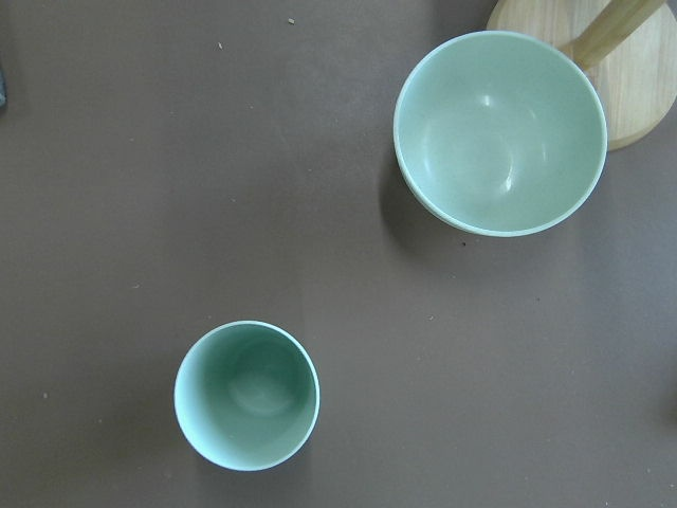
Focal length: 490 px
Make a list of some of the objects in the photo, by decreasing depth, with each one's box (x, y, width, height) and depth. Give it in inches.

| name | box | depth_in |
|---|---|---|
| wooden paper towel holder | [487, 0, 190, 150] | 14.3 |
| light green bowl | [394, 31, 213, 205] | 14.0 |
| light green cup | [175, 321, 146, 150] | 13.2 |

